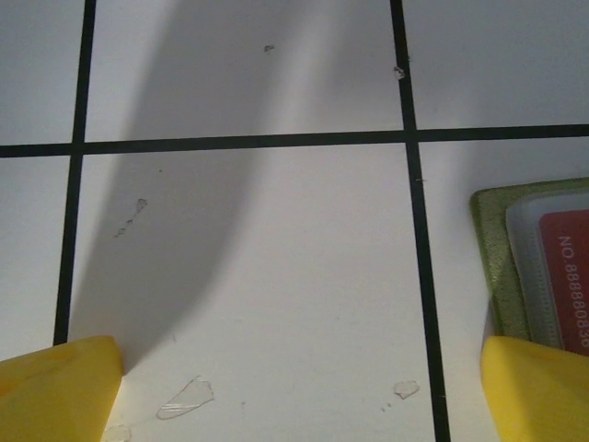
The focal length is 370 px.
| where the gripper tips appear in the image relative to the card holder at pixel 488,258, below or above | below |
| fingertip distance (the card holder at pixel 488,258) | 5.8 cm |
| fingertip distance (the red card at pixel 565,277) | 7.1 cm |
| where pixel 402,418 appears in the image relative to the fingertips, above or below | below |
